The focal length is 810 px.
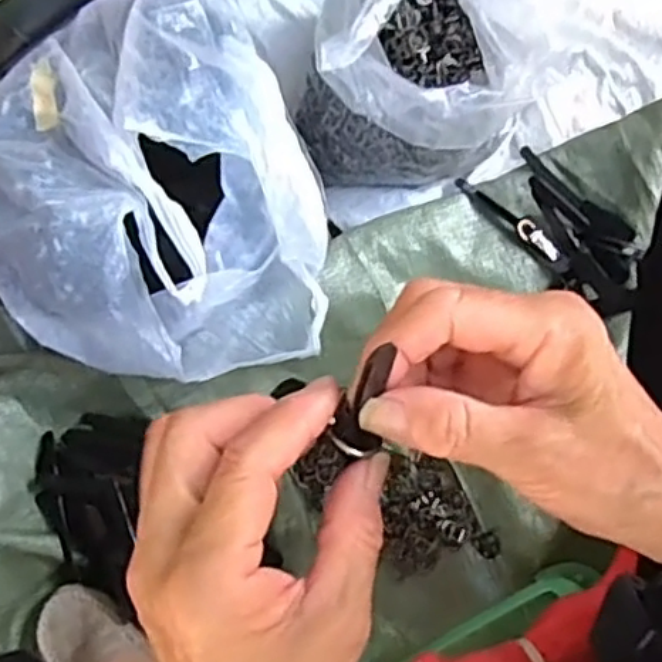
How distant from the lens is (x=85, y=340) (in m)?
0.617

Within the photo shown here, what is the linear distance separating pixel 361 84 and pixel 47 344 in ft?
1.028

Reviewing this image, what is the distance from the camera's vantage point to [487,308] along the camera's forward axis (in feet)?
0.801

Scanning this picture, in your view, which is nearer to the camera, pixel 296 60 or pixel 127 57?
pixel 127 57

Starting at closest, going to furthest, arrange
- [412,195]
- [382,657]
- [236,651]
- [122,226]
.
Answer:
1. [236,651]
2. [122,226]
3. [382,657]
4. [412,195]

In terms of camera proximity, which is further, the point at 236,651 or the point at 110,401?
the point at 110,401

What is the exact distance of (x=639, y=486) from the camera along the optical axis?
0.798ft

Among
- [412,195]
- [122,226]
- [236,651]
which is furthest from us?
[412,195]

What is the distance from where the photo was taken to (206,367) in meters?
0.644

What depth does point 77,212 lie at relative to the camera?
23.36 inches

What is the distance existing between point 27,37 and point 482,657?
2.021ft

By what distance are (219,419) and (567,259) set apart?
0.534m

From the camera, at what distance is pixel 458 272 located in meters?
0.714

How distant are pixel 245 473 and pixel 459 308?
8.0cm

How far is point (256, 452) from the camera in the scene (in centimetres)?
22.5

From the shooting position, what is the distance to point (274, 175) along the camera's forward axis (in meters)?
0.607

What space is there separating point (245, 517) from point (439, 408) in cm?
6.5

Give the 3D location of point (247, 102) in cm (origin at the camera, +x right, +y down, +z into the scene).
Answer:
(-6.2, -17.0, 60.6)

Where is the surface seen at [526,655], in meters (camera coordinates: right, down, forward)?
(0.114, 0.190, 0.478)

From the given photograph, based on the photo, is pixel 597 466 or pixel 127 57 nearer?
pixel 597 466

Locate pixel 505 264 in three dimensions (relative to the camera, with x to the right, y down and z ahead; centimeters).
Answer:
(15.4, -5.8, 72.0)

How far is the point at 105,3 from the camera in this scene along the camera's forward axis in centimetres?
66.8

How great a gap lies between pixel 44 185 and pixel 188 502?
0.446 m
